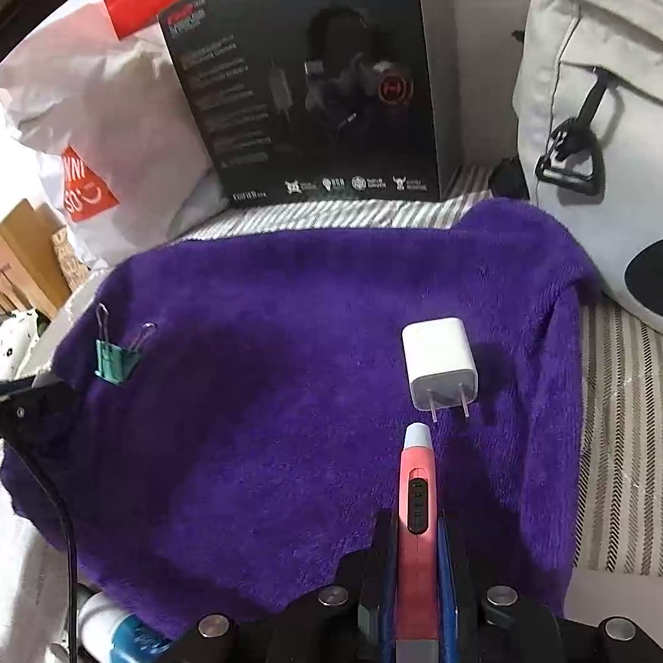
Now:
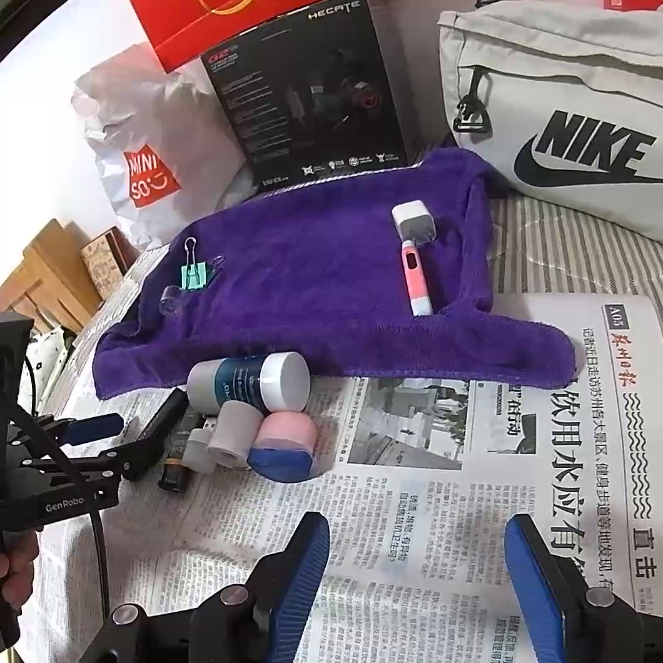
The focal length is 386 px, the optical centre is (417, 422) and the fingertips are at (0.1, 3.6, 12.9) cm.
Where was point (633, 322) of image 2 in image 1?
out of view
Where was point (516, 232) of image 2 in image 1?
[610, 399]
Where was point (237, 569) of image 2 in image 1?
out of view
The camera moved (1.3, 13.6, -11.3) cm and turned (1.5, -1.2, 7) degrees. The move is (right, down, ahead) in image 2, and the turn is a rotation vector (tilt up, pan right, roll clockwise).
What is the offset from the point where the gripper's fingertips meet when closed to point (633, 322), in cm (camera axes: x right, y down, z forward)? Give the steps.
In image 1: out of view, so can't triangulate
Depth ≈ 19.9 cm
Right of the camera ≈ 12.9 cm
Down from the camera ≈ -6.0 cm
From the fingertips = (right, down, depth) - fingertips = (12.9, -6.0, 19.9) - (0.1, 3.6, 12.9) = (12.8, -9.6, 7.0) cm
Is that point where the fingertips would close? no
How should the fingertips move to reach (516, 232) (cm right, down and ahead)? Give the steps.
In image 1: (610, 399)
Lens distortion: too large to triangulate
Depth ≈ 27.8 cm
Right of the camera ≈ 8.0 cm
Down from the camera ≈ -15.4 cm
From the fingertips = (right, down, depth) - fingertips = (8.0, -15.4, 27.8) - (0.1, 3.6, 12.9) = (7.9, -19.0, 14.9) cm
Is that point where the fingertips would close? no
